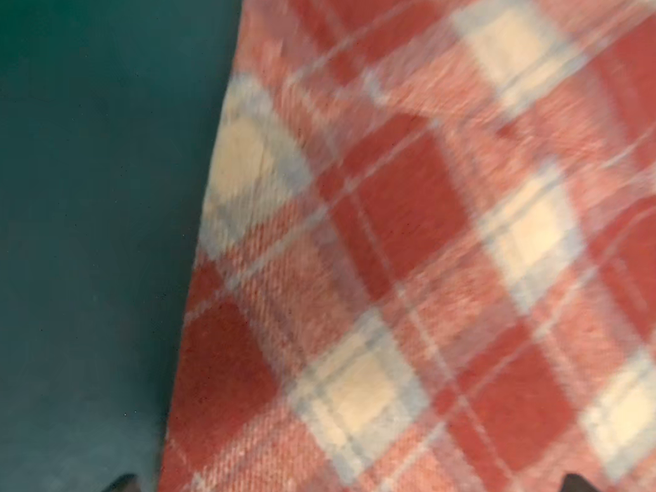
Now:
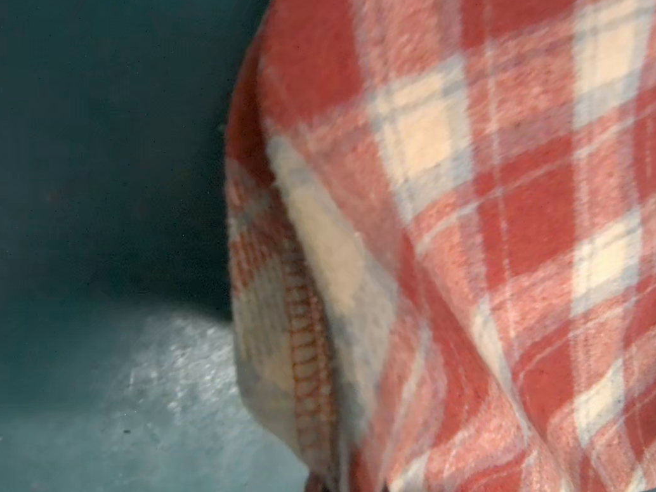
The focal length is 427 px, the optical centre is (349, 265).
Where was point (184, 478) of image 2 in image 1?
out of view
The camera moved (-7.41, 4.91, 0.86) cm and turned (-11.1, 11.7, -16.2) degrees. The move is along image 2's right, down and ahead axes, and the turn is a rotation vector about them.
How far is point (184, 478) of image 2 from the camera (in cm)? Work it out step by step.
Match in image 1: out of view, so can't triangulate
Estimated depth ≈ 14.5 cm
